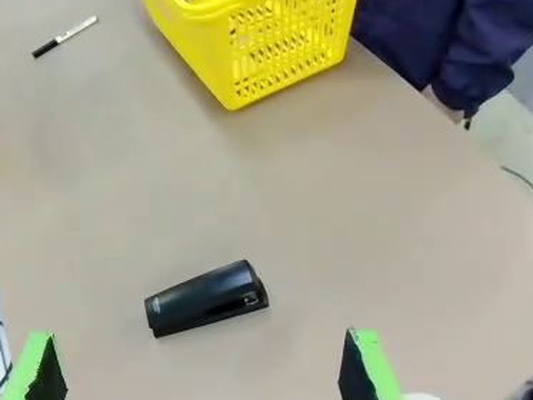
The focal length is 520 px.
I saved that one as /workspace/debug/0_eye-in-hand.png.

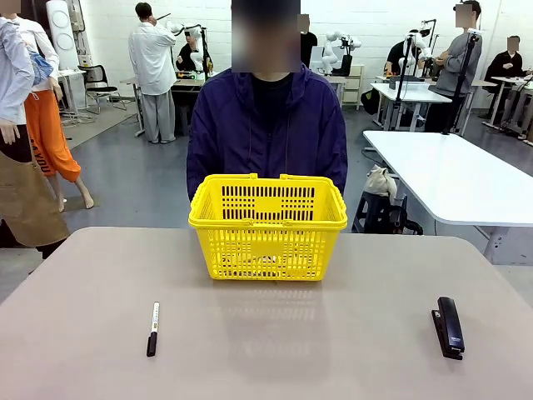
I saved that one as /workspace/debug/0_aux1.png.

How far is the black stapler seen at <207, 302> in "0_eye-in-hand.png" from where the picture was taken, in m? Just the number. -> 0.474
